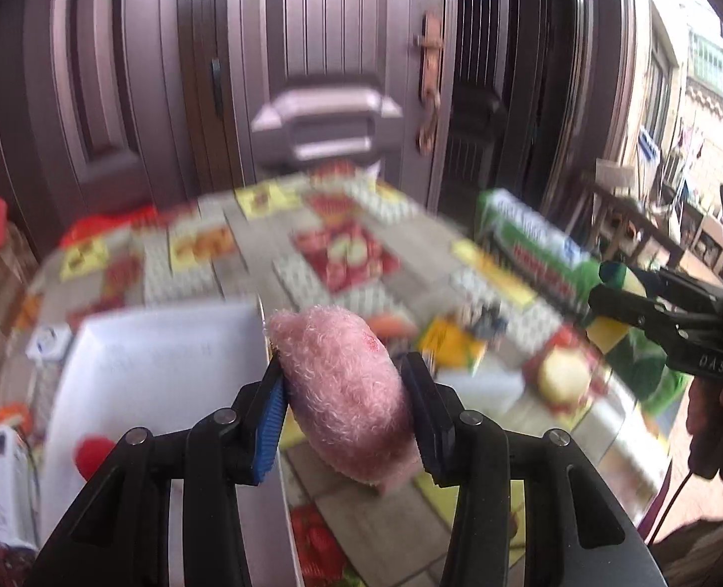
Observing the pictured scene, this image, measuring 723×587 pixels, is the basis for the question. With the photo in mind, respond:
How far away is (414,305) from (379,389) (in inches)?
12.25

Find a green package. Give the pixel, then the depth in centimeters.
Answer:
(540,246), 58.5 centimeters

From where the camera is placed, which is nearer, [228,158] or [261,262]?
[261,262]

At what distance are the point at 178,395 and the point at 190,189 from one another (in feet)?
2.261

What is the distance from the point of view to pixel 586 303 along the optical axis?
1.588 ft

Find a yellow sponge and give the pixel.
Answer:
(609,330)

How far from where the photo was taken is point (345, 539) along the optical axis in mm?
190

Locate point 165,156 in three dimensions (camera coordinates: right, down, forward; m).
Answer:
(-0.533, -0.377, 0.655)

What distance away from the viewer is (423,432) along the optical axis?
3.12 inches

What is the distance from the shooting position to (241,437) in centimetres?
6.9

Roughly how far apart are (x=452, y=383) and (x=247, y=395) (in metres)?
0.213

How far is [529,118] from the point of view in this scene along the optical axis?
1320 millimetres

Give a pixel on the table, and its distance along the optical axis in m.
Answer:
(260, 261), 0.453 m

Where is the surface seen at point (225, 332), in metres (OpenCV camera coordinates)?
(-0.159, 0.047, 0.333)

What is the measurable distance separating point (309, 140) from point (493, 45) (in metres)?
1.352

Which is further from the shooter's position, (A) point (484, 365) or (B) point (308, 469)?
(A) point (484, 365)

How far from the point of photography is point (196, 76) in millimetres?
481

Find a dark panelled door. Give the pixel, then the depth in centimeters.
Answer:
(330, 61), 70.8 centimeters

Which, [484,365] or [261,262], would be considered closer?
[484,365]

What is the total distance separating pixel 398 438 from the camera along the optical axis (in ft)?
0.292

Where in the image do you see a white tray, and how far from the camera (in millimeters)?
(150, 360), 294 millimeters

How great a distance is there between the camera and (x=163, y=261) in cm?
43.4
